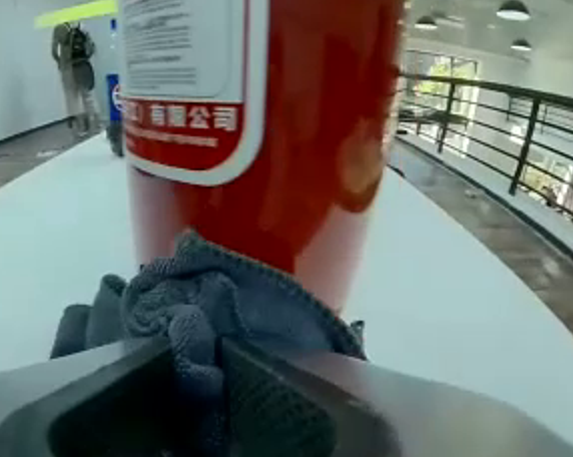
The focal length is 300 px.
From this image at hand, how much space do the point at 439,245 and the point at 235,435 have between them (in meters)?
0.30

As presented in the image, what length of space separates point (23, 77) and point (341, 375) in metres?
5.08

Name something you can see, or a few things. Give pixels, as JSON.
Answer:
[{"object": "wad", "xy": [207, 301]}]

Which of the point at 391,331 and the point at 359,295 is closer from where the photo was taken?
the point at 391,331

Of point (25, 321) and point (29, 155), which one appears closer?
point (25, 321)

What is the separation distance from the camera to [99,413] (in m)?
0.06

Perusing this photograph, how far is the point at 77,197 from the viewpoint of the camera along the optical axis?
0.32 m

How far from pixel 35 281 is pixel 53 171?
0.28 metres

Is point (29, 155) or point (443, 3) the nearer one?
point (29, 155)

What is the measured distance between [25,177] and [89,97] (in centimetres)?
399.5

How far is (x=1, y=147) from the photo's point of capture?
2.68 meters

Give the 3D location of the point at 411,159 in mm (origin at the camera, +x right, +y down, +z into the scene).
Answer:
(1527, -791, 3630)

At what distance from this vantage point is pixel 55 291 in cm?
18.9

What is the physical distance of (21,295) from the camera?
0.572 ft

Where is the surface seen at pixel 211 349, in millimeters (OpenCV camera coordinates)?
(-24, 43, 101)

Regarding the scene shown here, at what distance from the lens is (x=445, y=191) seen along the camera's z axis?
282.7cm

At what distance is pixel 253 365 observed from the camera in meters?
0.09

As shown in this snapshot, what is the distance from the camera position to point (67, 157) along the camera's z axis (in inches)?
17.28
